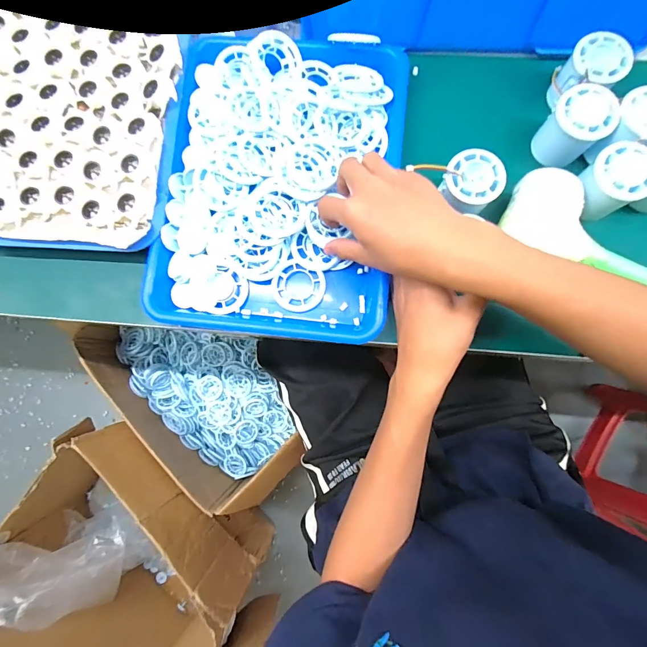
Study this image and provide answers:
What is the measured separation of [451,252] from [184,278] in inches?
10.55

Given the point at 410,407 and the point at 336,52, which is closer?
the point at 410,407

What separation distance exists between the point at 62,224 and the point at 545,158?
0.535 meters

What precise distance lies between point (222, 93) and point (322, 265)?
222 millimetres

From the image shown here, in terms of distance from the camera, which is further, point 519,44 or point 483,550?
point 519,44

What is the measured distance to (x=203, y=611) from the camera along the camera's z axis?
2.026 ft

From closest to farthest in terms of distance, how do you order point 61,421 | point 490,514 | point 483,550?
point 483,550
point 490,514
point 61,421

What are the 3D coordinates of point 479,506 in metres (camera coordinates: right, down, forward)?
(0.161, 0.187, 0.349)

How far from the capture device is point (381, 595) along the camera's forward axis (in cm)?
28.8

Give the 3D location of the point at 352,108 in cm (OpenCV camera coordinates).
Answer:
(3.1, -23.1, 36.5)

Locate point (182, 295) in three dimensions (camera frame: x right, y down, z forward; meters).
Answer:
(-0.152, -0.030, 0.366)

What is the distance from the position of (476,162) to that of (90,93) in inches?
16.79

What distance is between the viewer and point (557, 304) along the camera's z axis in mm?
243

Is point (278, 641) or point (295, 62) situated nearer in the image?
point (278, 641)

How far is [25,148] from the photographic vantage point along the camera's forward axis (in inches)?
14.69

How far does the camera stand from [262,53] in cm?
37.2

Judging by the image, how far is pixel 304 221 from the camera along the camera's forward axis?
35.4 centimetres

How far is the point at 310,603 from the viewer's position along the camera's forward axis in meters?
0.318

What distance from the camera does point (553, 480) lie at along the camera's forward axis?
42.8cm

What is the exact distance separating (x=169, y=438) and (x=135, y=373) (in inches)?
6.89

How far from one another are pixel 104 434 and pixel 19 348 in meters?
0.716

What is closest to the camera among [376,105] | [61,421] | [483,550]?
[483,550]

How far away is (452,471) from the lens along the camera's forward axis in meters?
0.429
